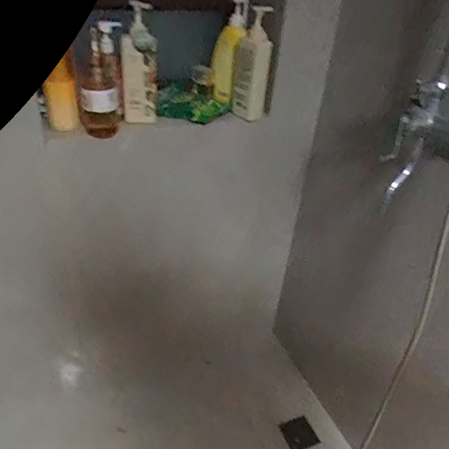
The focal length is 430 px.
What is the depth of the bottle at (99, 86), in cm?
91.6
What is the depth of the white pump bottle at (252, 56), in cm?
103.6
